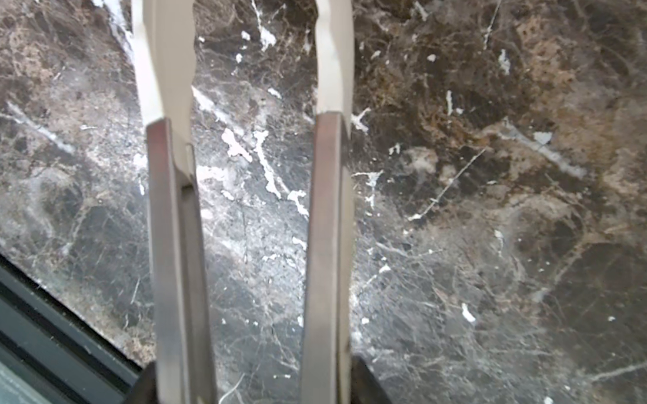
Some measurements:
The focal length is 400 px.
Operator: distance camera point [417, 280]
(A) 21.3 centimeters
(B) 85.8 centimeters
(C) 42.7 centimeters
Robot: (A) 21.3 centimeters
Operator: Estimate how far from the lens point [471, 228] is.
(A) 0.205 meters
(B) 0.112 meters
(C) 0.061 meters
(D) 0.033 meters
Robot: (A) 0.205 meters
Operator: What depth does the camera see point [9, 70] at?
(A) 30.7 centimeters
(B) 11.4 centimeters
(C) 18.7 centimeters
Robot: (C) 18.7 centimeters
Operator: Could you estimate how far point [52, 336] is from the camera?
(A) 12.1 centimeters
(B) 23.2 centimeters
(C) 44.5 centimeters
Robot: (B) 23.2 centimeters
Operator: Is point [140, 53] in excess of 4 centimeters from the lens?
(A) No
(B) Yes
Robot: (B) Yes
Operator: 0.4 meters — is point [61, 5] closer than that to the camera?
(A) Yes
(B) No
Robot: (A) Yes
